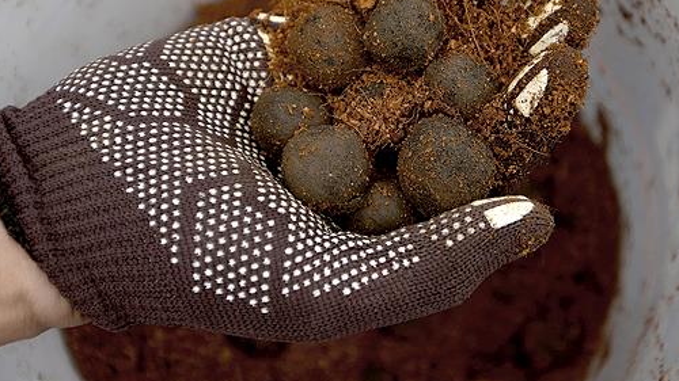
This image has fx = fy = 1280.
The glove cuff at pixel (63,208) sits 42 cm from the camera.
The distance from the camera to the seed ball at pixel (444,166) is 42 cm.
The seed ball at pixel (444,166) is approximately 3 cm in width.
